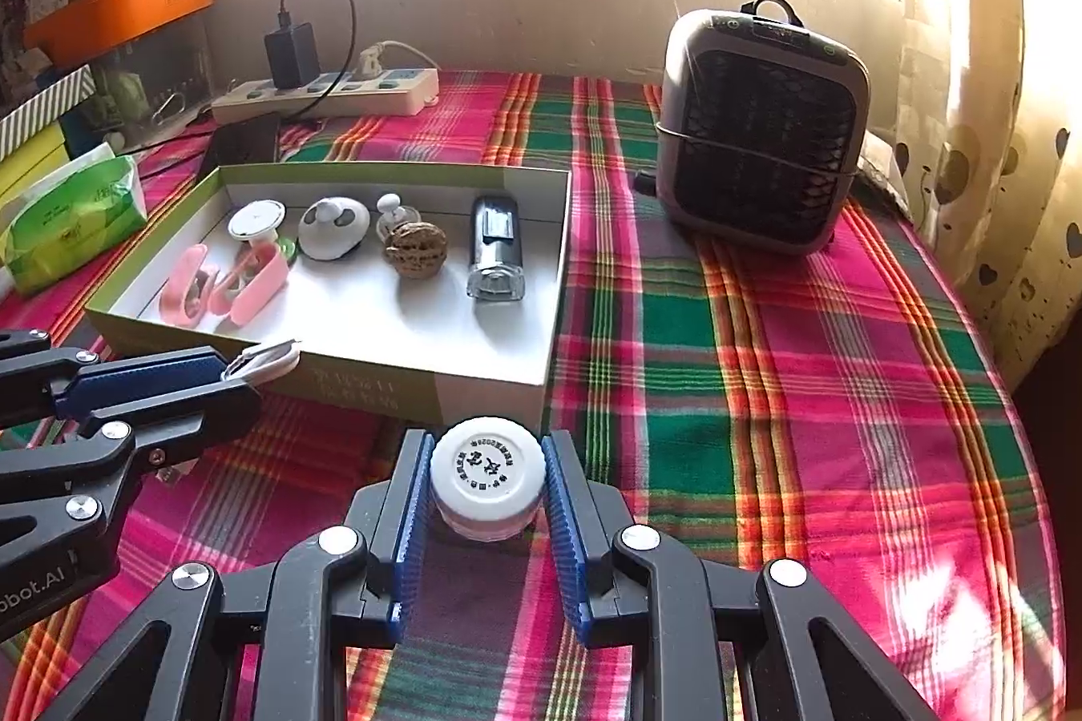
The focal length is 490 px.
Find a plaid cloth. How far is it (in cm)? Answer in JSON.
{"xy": [767, 393], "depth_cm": 19.1}
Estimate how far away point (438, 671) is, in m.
0.126
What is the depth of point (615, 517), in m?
0.087
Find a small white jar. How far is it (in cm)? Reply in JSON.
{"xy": [486, 477], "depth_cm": 10.7}
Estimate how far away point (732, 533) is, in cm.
15.2
